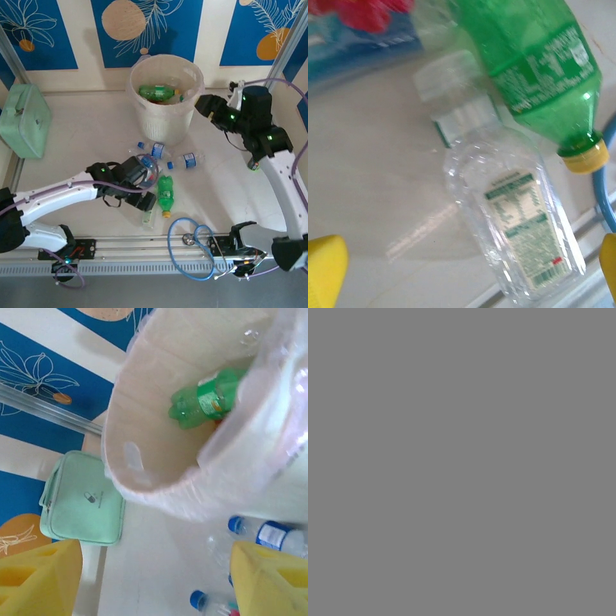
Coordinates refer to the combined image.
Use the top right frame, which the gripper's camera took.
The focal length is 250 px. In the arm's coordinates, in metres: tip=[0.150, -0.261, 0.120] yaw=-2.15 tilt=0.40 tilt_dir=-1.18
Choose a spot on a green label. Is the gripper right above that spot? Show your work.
Green label: pixel (523, 234)
Spot straight below the gripper: (441, 184)
Gap right in the picture ≈ 0.040 m
Gap up in the picture ≈ -0.018 m
Picture right, in the arm's axes = (cos(yaw), sin(yaw)) = (cos(-2.15), sin(-2.15)) = (-0.547, -0.837)
Picture up, in the arm's axes = (-sin(yaw), cos(yaw)) = (0.837, -0.547)
Move = gap right · picture right + gap up · picture up = 0.040 · (-0.547, -0.837) + (-0.018) · (0.837, -0.547) = (-0.037, -0.024) m
New position = tip + move = (0.150, -0.261) + (-0.037, -0.024) = (0.113, -0.285) m
Length of the move = √((-0.037)² + (-0.024)²) = 0.044 m
Lined up (within 0.02 m)? 0.044 ≥ 0.02, so no
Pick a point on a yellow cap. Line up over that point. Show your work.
Yellow cap: pixel (587, 158)
Spot straight below the gripper: (441, 184)
Gap right in the picture ≈ 0.093 m
Gap up in the picture ≈ 0.021 m
Picture right, in the arm's axes = (cos(yaw), sin(yaw)) = (cos(-2.15), sin(-2.15)) = (-0.547, -0.837)
Picture up, in the arm's axes = (-sin(yaw), cos(yaw)) = (0.837, -0.547)
Move = gap right · picture right + gap up · picture up = 0.093 · (-0.547, -0.837) + 0.021 · (0.837, -0.547) = (-0.033, -0.089) m
New position = tip + move = (0.150, -0.261) + (-0.033, -0.089) = (0.117, -0.350) m
Length of the move = √((-0.033)² + (-0.089)²) = 0.095 m
Lined up before the move (within 0.02 m)? 0.095 ≥ 0.02, so no
